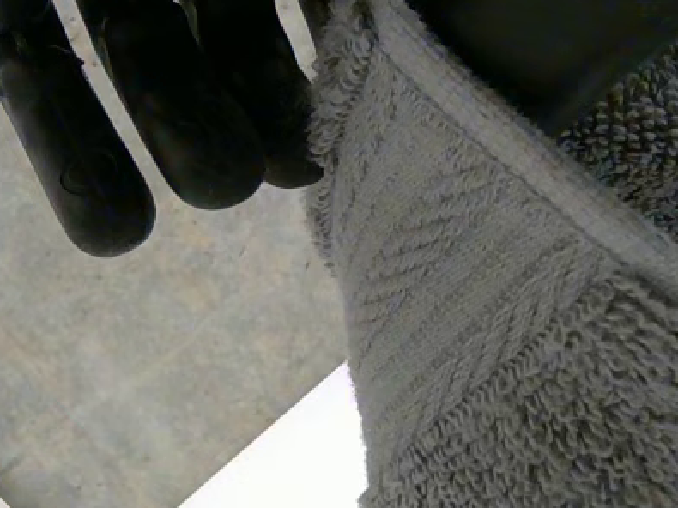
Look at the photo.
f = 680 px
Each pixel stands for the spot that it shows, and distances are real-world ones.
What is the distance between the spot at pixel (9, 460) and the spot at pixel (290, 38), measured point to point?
Roughly 18.9 inches in a straight line.
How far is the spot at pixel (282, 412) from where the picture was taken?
26.5 inches from the camera.
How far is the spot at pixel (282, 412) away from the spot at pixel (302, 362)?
Best guess: 2.1 inches.
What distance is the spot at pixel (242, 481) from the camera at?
That's 24.0 inches.
